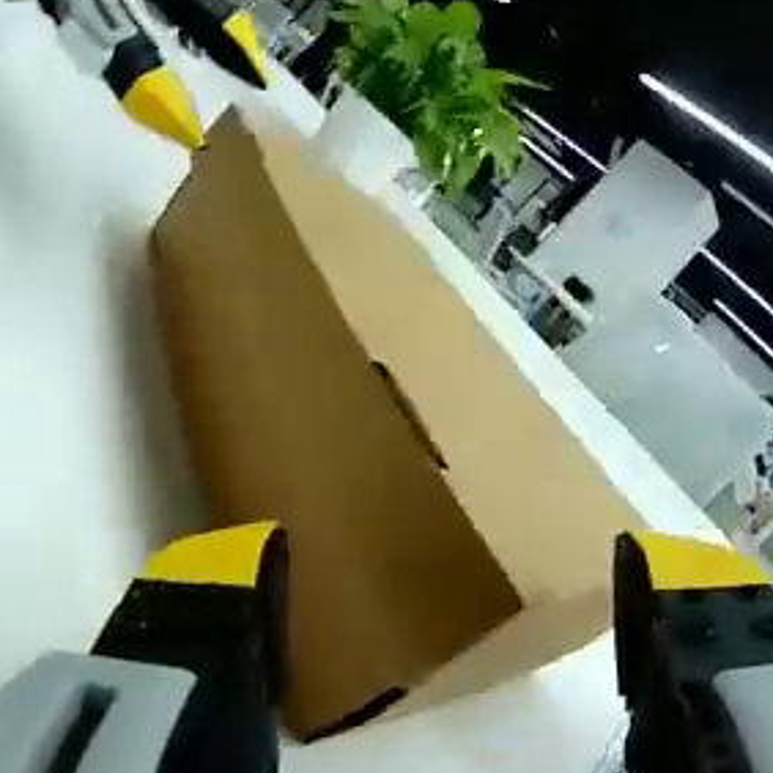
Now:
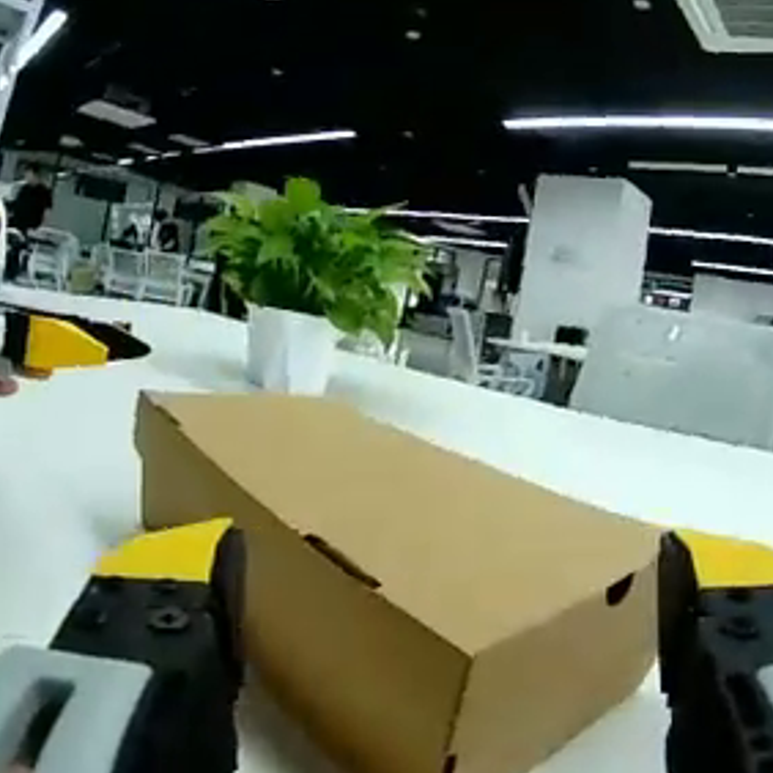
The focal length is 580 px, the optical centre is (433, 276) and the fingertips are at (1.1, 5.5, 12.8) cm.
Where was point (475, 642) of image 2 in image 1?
[525, 590]
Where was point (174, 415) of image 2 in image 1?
[261, 150]
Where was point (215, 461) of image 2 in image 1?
[291, 220]
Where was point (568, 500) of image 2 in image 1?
[583, 449]
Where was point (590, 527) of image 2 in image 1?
[598, 485]
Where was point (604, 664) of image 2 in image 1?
[554, 644]
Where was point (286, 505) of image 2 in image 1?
[357, 316]
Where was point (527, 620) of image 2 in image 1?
[572, 586]
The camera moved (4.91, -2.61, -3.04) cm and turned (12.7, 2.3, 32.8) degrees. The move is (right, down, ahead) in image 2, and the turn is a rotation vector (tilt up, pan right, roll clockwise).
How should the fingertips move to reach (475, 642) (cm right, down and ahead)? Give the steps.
In image 1: (525, 590)
Lens distortion: too large to triangulate
Depth ≈ 13.3 cm
Right of the camera ≈ 1.1 cm
Down from the camera ≈ 9.9 cm
From the fingertips = (right, down, depth) - fingertips = (1.1, 9.9, 13.3) - (1.1, 5.5, 12.8) = (0.0, 4.4, 0.5) cm
Between the fingers? no
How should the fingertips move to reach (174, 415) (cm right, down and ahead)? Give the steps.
In image 1: (261, 150)
Lens distortion: too large to triangulate
Depth ≈ 30.4 cm
Right of the camera ≈ -15.0 cm
Down from the camera ≈ 8.0 cm
From the fingertips = (right, down, depth) - fingertips = (-15.0, 8.0, 30.4) - (1.1, 5.5, 12.8) = (-16.1, 2.5, 17.6) cm
Between the fingers? no
